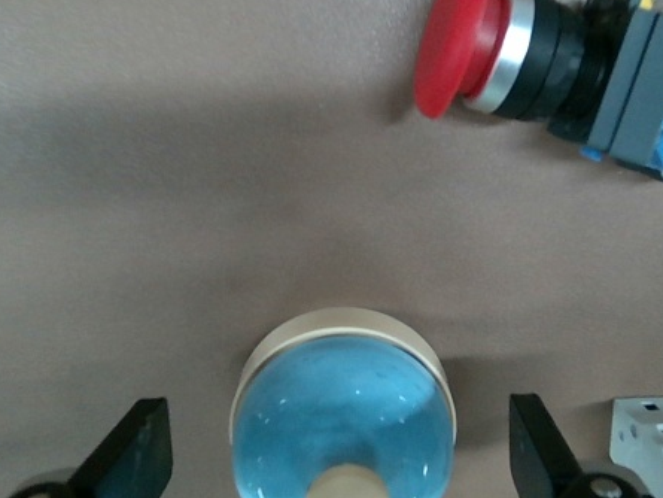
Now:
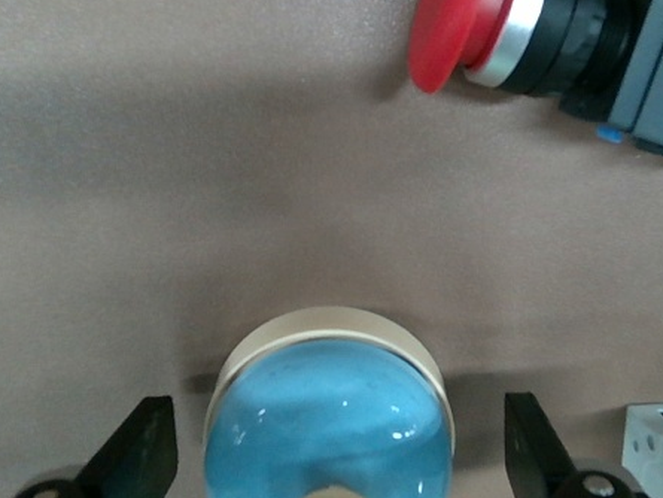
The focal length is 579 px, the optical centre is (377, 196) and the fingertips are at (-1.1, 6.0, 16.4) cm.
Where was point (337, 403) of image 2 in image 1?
[350, 392]
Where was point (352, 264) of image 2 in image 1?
[363, 269]
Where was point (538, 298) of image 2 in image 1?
[531, 300]
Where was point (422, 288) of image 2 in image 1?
[426, 290]
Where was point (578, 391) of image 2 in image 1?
[569, 385]
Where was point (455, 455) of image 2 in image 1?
[456, 443]
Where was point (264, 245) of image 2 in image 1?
[284, 251]
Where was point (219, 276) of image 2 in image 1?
[243, 280]
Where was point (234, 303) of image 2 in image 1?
[257, 304]
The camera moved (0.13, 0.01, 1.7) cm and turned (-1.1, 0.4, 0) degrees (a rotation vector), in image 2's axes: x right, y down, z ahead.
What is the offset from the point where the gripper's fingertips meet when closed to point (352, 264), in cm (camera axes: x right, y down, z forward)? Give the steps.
Match in image 1: (363, 269)
Lens distortion: small
Corrected for the turn = (363, 269) rotated by (1.1, -0.4, 0) degrees = (359, 258)
Disparity in x = 359 - 352 = 7 px, too small to triangulate
Depth: about 14.6 cm
Right of the camera = (x - centre x) * depth / focal length = (352 - 377) * 14.6 / 579 = -0.6 cm
Down from the camera = (y - centre y) * depth / focal length = (264 - 196) * 14.6 / 579 = 1.7 cm
From the fingertips = (right, down, depth) - fingertips = (-0.6, 1.7, 14.6) - (-1.1, 6.0, 16.4) = (0.5, -4.3, -1.8) cm
Between the fingers? no
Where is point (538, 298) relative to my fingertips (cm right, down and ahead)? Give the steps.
Match in image 1: (531, 300)
Lens distortion: small
Corrected for the turn = (531, 300) rotated by (1.1, -0.4, 0) degrees = (526, 288)
Disparity in x = 526 - 538 = -12 px
Pixels from centre = 526 - 377 = 149 px
Depth = (focal length * move right - pixels from centre * move ahead) / disparity = (579 * 0.13 - 149 * 1.7) / (-12) = (75.27 - 253.3) / (-12) = -178.03 / (-12) = 14.8 cm
Right of the camera = (x - centre x) * depth / focal length = (538 - 377) * 14.8 / 579 = 4.1 cm
Down from the camera = (y - centre y) * depth / focal length = (298 - 196) * 14.8 / 579 = 2.6 cm
From the fingertips = (right, down, depth) - fingertips = (4.1, 2.6, 14.8) - (-1.1, 6.0, 16.4) = (5.2, -3.4, -1.6) cm
Between the fingers? no
